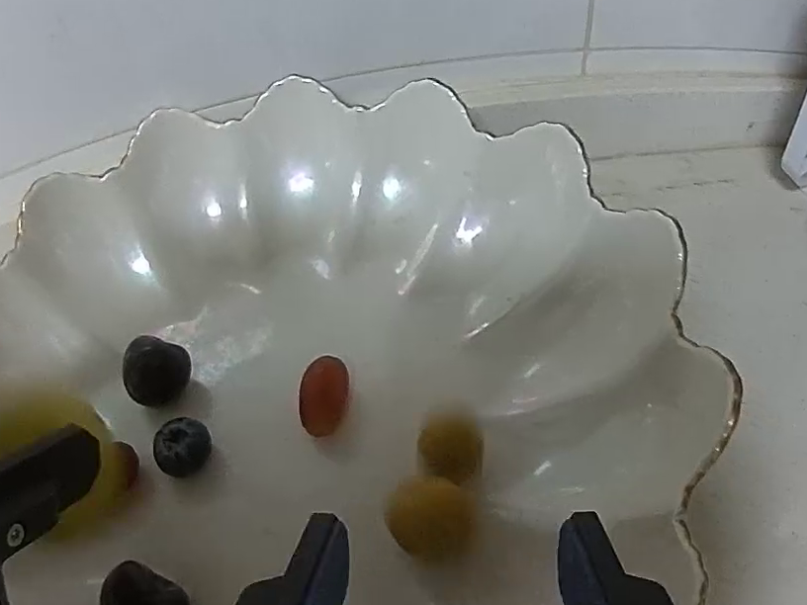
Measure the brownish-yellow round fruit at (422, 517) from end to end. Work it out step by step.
True span ~ 2.7 cm
Opposite edges: (385, 517), (474, 517)
Span in the image = 474 - 385 = 89 px
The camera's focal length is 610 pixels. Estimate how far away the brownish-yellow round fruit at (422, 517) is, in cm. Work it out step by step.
Depth = focal length * true span / span in the image = 610 * 2.7 / 89 = 18.5 cm
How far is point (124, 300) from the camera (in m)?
0.242
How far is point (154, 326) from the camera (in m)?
0.245
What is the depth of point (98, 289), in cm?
23.5
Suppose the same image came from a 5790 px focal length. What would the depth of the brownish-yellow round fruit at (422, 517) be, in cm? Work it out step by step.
Depth = focal length * true span / span in the image = 5790 * 2.7 / 89 = 175.7 cm
